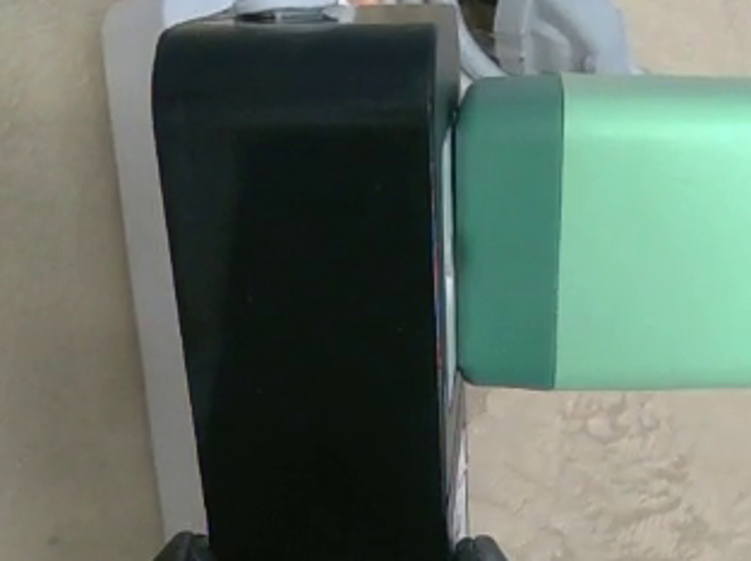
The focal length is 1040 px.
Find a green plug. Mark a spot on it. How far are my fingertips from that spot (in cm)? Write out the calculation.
Where the fingertips would meet: pixel (347, 558), depth ~ 14.8 cm
Green plug: pixel (637, 176), depth ~ 13.7 cm
Forward = object depth - fingertip depth = 13.7 - 14.8 = -1.1 cm
Right of the fingertips ~ 3.9 cm
Down from the fingertips ~ -5.3 cm
Distance = sqrt(forward**2 + right**2 + down**2) = sqrt((-1.1)**2 + 3.9**2 + (-5.3)**2) = 6.7 cm
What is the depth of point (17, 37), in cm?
22.4
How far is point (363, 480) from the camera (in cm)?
13.0
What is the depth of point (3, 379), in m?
0.227
